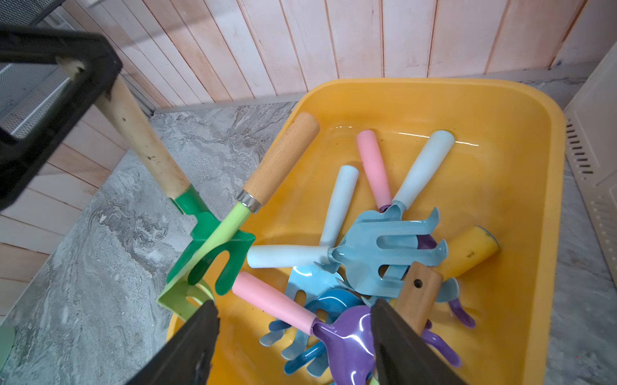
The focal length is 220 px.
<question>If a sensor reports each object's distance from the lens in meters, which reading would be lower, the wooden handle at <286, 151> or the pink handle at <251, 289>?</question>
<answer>the wooden handle</answer>
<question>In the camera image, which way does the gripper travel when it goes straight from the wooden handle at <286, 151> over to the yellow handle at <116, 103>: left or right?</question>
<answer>left</answer>
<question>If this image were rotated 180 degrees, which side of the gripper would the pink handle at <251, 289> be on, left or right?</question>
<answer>right</answer>
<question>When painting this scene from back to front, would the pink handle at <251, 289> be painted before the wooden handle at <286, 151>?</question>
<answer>yes</answer>
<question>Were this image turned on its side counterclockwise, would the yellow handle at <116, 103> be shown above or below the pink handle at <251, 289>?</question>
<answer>below</answer>
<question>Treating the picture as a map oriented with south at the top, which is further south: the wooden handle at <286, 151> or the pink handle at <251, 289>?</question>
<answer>the wooden handle</answer>
